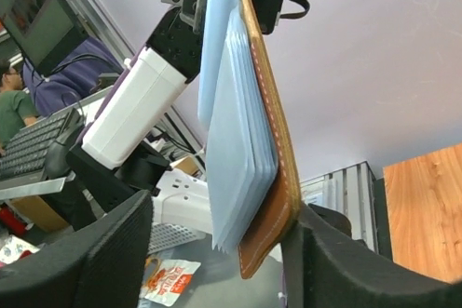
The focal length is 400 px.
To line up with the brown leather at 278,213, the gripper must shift right.
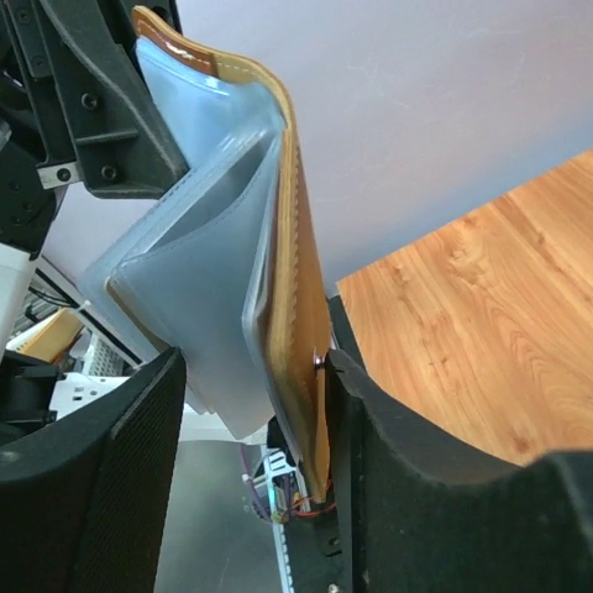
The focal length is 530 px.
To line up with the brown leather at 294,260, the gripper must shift right.
